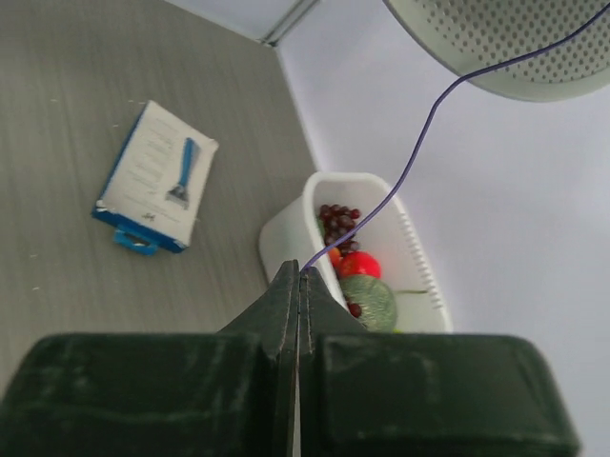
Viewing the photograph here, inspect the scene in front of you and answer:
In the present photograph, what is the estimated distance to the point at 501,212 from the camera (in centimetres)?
60.7

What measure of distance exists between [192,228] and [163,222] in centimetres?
6.8

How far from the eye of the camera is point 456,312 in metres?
0.66

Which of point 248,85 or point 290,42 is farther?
point 290,42

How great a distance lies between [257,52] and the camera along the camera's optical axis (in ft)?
2.69

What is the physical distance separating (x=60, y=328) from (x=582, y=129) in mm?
713

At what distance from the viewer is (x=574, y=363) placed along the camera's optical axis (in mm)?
547

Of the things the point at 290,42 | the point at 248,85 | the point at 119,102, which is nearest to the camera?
the point at 119,102

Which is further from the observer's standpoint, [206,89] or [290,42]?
[290,42]

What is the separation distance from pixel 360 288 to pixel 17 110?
0.50 m

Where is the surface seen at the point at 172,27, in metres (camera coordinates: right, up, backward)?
(-0.239, 0.357, -0.656)

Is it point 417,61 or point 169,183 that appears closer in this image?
point 169,183

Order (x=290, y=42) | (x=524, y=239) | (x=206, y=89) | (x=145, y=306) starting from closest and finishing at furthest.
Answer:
(x=145, y=306) → (x=524, y=239) → (x=206, y=89) → (x=290, y=42)

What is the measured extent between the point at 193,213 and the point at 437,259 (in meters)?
0.43

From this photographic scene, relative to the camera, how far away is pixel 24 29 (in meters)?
0.47

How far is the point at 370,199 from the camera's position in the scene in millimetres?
693

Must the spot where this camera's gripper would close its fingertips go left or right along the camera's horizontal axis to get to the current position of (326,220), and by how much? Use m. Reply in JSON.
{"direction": "right", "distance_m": 0.037}

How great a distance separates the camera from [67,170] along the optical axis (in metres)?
0.44

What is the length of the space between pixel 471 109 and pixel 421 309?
0.36 meters

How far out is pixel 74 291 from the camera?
15.53 inches

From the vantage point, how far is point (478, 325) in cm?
63.3

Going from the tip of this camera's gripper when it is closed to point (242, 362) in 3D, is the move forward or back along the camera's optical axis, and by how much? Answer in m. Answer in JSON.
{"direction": "back", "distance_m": 0.112}

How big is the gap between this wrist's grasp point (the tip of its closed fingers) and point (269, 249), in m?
0.42

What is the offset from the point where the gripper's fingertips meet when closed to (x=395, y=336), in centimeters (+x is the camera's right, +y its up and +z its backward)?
(1.1, 0.8, 11.4)

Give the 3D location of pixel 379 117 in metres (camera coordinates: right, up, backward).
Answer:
(0.147, 0.222, -0.747)

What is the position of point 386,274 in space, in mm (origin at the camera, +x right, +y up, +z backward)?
(152, -88, -708)

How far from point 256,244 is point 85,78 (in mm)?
333
